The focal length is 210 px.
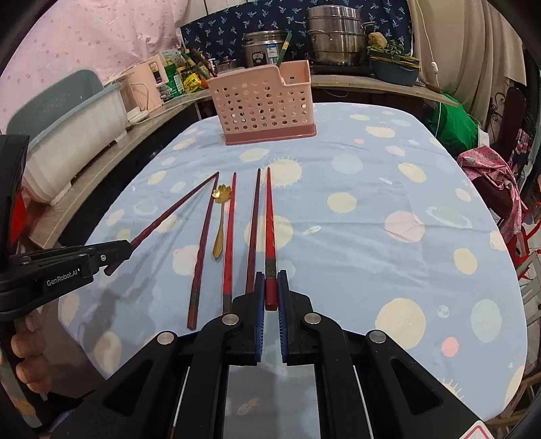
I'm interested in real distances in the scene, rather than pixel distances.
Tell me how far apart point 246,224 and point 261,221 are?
19 millimetres

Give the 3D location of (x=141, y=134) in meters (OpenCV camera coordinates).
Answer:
(-0.353, -0.251, 0.445)

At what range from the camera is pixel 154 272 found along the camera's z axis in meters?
0.218

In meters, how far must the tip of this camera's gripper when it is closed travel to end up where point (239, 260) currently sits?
0.088

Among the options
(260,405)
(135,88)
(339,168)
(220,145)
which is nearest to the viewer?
(260,405)

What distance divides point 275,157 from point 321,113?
0.759 ft

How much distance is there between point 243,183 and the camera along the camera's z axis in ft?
0.978

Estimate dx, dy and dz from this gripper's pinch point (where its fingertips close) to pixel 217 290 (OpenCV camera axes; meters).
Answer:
(-0.054, 0.025, 0.062)

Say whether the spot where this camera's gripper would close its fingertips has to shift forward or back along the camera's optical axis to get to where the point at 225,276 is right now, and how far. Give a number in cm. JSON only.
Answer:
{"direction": "forward", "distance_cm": 6.8}

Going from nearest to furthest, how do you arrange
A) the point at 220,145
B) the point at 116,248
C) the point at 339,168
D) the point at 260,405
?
1. the point at 260,405
2. the point at 116,248
3. the point at 339,168
4. the point at 220,145

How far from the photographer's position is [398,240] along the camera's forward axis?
0.189 meters

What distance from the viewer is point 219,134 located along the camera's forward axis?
1.510ft

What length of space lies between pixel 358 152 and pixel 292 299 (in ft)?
0.973

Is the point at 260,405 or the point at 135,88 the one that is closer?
the point at 260,405

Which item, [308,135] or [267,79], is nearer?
[267,79]

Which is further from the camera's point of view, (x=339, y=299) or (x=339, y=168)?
(x=339, y=168)

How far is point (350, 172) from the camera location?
0.272 metres

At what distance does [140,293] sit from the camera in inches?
7.90

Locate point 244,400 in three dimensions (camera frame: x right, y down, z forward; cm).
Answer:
(-2.1, 13.4, 11.9)

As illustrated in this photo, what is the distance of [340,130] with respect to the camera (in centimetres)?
36.9

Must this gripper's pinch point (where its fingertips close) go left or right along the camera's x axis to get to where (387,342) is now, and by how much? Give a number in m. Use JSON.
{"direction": "right", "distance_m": 0.038}

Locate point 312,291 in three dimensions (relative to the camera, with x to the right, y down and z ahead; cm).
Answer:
(3.6, 5.7, 17.5)

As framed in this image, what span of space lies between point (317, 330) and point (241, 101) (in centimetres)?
38.0

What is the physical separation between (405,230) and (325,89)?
2.460ft

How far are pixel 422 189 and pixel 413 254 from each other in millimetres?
114

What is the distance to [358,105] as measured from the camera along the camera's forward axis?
47.8cm

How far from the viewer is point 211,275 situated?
20.4 centimetres
